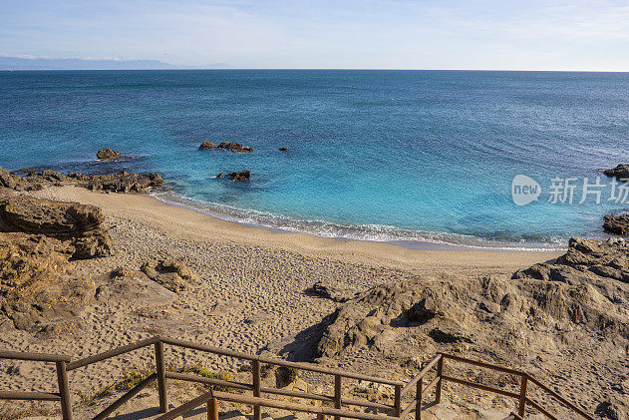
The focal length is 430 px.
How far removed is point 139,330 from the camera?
42.5ft

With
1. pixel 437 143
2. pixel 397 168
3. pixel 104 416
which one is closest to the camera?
pixel 104 416

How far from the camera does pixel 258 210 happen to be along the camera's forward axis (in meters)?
28.6

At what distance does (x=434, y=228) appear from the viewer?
25.7 meters

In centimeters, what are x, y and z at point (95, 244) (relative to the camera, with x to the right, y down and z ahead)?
(-836, 131, 1697)

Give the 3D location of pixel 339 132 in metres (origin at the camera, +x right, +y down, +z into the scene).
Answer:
(3.29, -10.21, 55.92)

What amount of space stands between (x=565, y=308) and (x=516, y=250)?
11.3 m

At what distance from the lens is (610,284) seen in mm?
15307

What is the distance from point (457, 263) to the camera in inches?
823

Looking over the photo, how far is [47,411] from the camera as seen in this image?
7.23 metres

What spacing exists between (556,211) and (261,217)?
20.0m

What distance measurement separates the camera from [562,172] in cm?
3726

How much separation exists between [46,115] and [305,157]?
160 ft

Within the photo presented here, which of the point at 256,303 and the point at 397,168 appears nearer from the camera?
the point at 256,303

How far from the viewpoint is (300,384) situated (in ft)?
31.3

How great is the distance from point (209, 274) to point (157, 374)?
1263cm

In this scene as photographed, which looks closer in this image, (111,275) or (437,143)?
(111,275)

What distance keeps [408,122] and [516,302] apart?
5546 cm

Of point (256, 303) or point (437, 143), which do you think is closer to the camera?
point (256, 303)

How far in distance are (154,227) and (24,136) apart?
37607 mm

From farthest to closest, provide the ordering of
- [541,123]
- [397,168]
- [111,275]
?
[541,123] → [397,168] → [111,275]

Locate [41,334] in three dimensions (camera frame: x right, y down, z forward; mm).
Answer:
(-7141, 3244, 11821)

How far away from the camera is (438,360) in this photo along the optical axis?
28.1 ft
